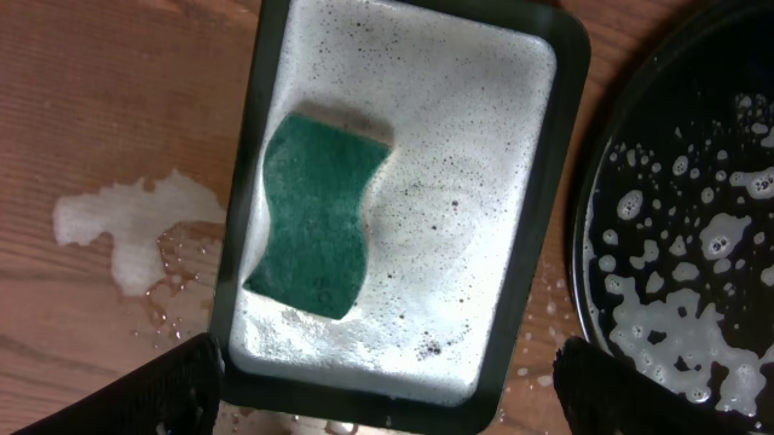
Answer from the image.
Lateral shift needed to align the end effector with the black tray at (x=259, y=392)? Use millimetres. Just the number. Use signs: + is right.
-85
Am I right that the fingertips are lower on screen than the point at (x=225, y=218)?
yes
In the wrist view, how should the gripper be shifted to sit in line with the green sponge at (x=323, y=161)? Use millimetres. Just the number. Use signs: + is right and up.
(-39, 0)
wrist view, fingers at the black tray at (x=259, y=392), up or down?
down
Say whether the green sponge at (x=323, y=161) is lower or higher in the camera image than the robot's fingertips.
higher
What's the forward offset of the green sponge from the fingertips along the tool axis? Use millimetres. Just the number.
152
